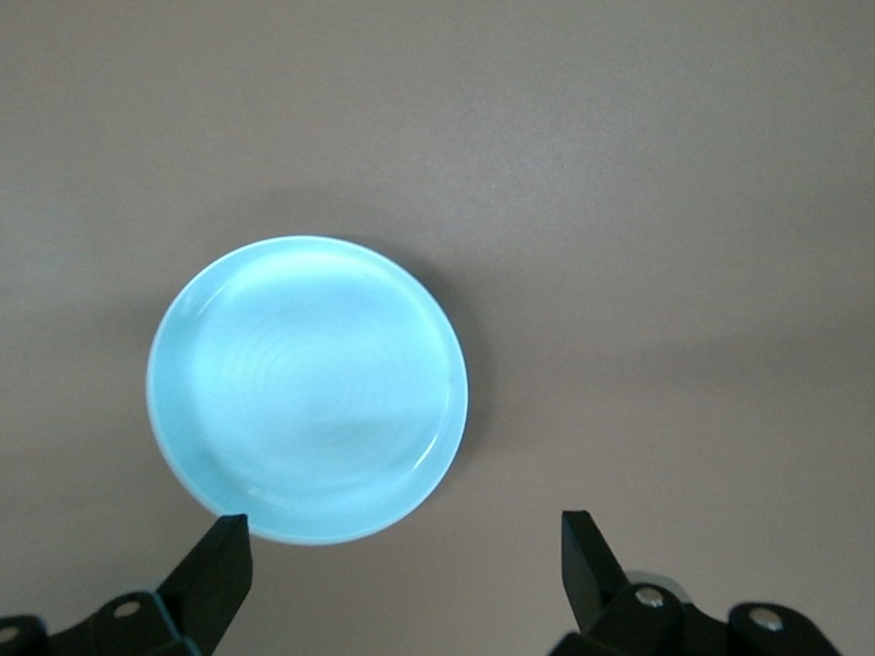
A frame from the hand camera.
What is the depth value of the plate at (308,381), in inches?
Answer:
12.8 inches
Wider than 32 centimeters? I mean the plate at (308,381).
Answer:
no
